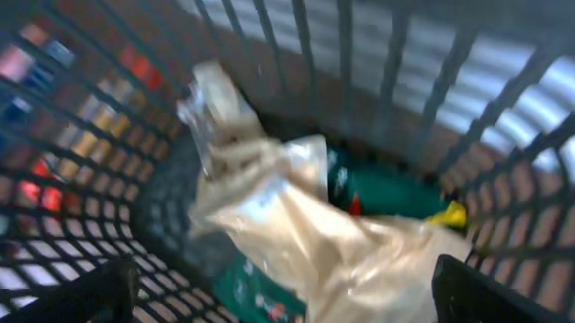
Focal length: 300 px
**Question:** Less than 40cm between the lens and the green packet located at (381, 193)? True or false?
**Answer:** true

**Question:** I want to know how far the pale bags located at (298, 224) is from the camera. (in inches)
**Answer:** 9.5in from the camera.

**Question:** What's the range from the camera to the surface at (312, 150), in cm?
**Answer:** The surface at (312, 150) sits about 26.1cm away.

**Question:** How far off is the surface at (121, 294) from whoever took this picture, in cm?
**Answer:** About 8.5cm.

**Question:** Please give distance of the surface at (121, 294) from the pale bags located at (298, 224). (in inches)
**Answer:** That's roughly 6.6in.

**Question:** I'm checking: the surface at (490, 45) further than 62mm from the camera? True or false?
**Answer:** true

